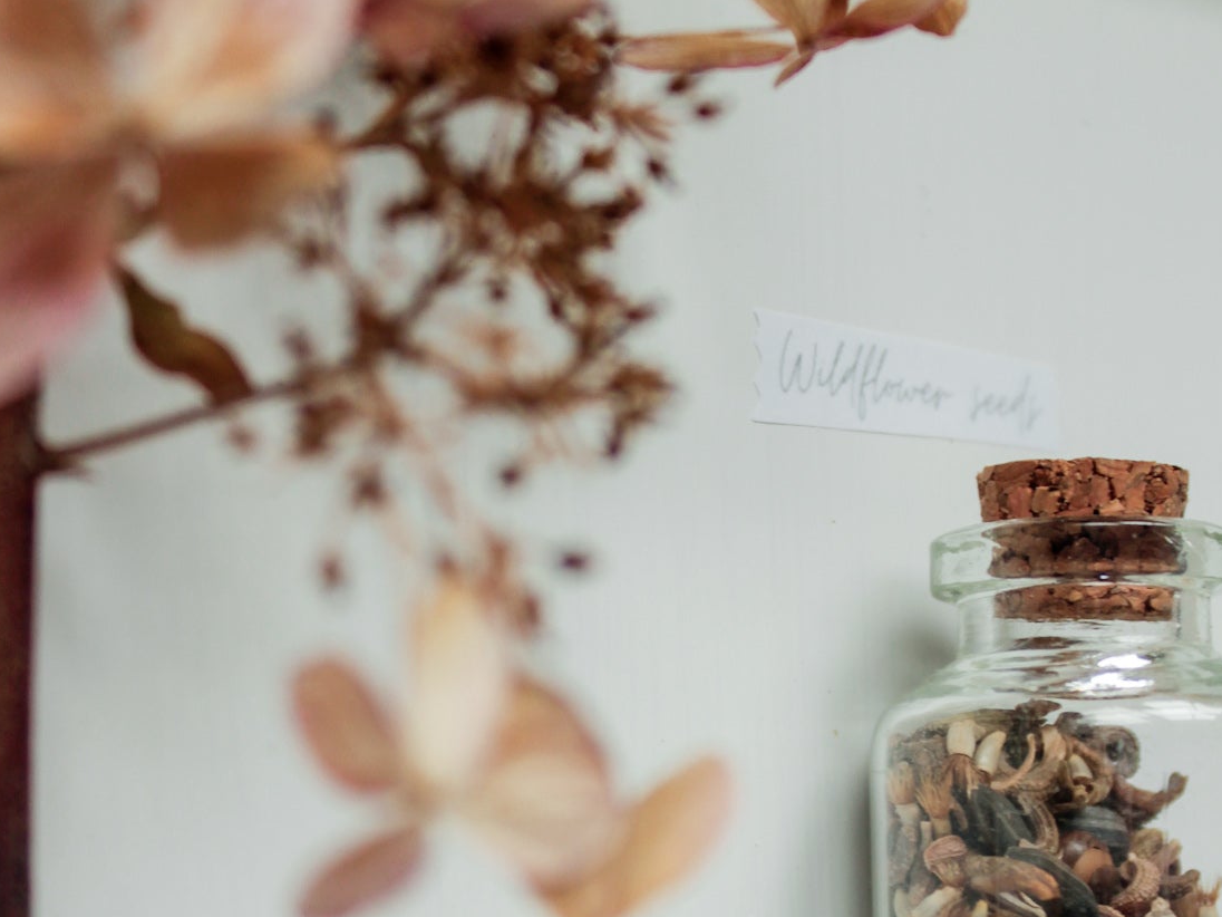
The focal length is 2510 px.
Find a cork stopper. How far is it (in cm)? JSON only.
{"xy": [1085, 547], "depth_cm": 14.4}
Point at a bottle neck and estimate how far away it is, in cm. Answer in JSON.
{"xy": [1078, 629], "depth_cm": 14.8}
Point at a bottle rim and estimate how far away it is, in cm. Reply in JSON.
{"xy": [1080, 562], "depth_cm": 14.5}
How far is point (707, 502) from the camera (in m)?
0.151
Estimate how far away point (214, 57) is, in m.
0.090
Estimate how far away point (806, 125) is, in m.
0.156
